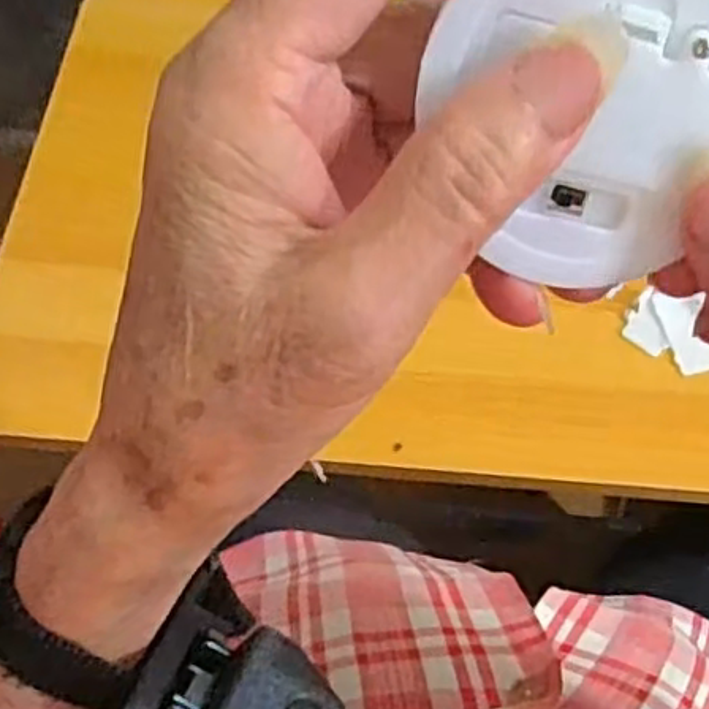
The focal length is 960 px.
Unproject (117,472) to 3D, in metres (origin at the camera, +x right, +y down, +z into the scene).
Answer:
(-0.045, 0.023, 0.187)

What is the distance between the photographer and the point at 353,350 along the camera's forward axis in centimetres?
16.1

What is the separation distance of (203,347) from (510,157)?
61mm

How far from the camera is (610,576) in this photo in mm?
525

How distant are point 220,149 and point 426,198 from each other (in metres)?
0.03

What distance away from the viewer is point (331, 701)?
8.38 inches

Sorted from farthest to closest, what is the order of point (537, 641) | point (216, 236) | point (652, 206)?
1. point (537, 641)
2. point (652, 206)
3. point (216, 236)

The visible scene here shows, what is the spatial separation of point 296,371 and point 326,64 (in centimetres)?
5.2

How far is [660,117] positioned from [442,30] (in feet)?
0.14

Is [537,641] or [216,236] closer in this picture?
[216,236]

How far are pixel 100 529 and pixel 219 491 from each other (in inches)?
1.16

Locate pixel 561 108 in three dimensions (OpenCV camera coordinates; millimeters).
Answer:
(36, -41, 166)

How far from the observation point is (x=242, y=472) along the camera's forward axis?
176 millimetres

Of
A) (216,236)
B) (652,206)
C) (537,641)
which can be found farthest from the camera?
(537,641)

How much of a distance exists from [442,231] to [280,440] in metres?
0.05

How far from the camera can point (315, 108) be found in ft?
0.55

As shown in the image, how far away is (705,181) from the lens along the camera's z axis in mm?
175

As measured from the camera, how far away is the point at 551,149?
168 millimetres

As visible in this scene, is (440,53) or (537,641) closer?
(440,53)

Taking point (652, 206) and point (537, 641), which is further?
point (537, 641)

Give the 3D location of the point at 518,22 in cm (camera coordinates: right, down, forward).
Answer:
(2.8, -5.6, 16.8)

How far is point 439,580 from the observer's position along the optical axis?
1.214 feet

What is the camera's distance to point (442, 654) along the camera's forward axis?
12.43 inches
